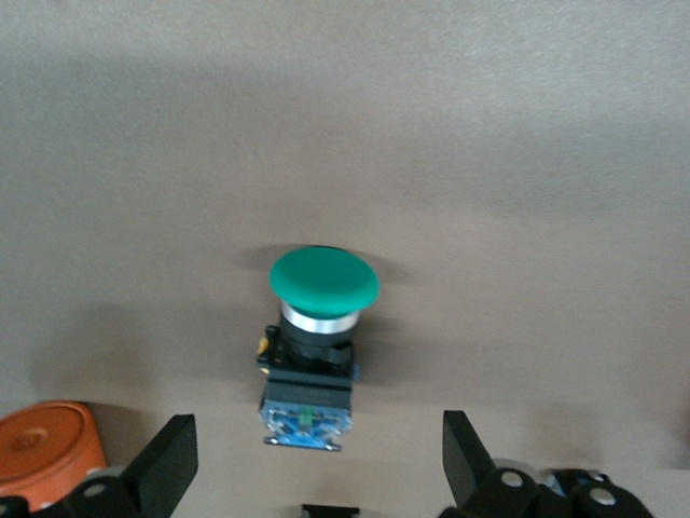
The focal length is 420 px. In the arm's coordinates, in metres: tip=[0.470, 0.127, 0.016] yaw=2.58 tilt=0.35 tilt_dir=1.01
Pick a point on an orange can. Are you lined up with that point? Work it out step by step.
Orange can: at (51, 448)
Going straight down, the gripper lands at: (322, 421)
Offset right in the picture ≈ -0.114 m
Offset up in the picture ≈ -0.014 m
Picture right, in the arm's axes = (cos(yaw), sin(yaw)) = (cos(2.58), sin(2.58)) = (-0.846, 0.533)
Picture up, in the arm's axes = (-sin(yaw), cos(yaw)) = (-0.533, -0.846)
Move = offset right * picture right + offset up * picture up = -0.114 * (-0.846, 0.533) + (-0.014) * (-0.533, -0.846) = (0.104, -0.049) m
Goal = tip + move = (0.470, 0.127) + (0.104, -0.049) = (0.574, 0.078) m
Distance to move = sqrt(0.104^2 + (-0.049)^2) = 0.115 m
Lined up (within 0.02 m)? 0.115 >= 0.02, so no
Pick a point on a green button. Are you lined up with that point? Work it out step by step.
Green button: at (325, 281)
Going straight down, the gripper lands at: (322, 421)
Offset right in the picture ≈ 0.004 m
Offset up in the picture ≈ 0.060 m
Picture right, in the arm's axes = (cos(yaw), sin(yaw)) = (cos(2.58), sin(2.58)) = (-0.846, 0.533)
Picture up, in the arm's axes = (-sin(yaw), cos(yaw)) = (-0.533, -0.846)
Move = offset right * picture right + offset up * picture up = 0.004 * (-0.846, 0.533) + 0.060 * (-0.533, -0.846) = (-0.035, -0.049) m
Goal = tip + move = (0.470, 0.127) + (-0.035, -0.049) = (0.435, 0.078) m
Distance to move = sqrt((-0.035)^2 + (-0.049)^2) = 0.060 m
Lined up (within 0.02 m)? 0.060 >= 0.02, so no
